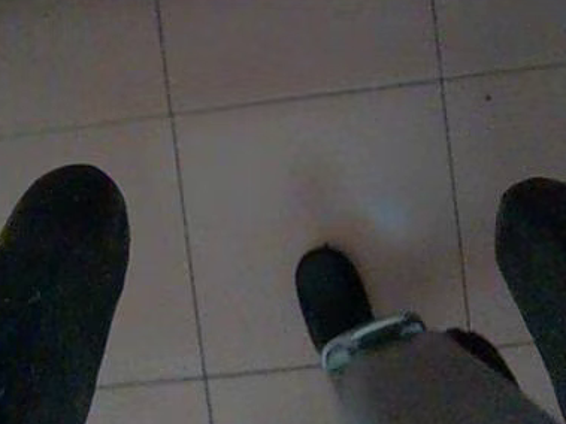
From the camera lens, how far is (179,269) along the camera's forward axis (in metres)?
0.662

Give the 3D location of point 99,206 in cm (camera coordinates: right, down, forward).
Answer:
(-2.7, -0.1, 9.0)

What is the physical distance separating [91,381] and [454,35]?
0.608 m

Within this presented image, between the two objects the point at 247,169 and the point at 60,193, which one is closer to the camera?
the point at 60,193

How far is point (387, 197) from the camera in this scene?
2.107 ft

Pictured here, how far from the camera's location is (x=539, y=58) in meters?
0.616

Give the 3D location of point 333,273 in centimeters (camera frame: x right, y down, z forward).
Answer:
(5.3, 6.5, 64.0)

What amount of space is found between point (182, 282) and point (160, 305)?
1.41 inches

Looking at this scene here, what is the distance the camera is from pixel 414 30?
2.042 feet

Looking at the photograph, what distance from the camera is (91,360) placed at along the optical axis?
8.6 centimetres

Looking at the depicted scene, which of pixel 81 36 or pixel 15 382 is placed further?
pixel 81 36

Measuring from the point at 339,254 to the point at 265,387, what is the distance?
16.9 cm

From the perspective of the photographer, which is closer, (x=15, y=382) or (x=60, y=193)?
(x=15, y=382)

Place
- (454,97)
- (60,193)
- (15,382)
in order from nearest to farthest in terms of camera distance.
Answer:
1. (15,382)
2. (60,193)
3. (454,97)

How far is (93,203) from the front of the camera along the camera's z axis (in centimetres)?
8.9

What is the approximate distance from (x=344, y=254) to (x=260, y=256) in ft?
0.296

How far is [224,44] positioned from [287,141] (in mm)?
123

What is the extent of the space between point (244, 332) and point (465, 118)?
1.081 ft

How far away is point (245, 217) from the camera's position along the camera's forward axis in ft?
2.141

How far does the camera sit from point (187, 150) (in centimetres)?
64.9

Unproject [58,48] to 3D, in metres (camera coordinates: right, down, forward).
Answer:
(-0.243, -0.177, 0.644)

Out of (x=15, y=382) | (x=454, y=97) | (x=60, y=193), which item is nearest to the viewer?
(x=15, y=382)

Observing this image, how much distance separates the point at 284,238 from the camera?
0.652 m
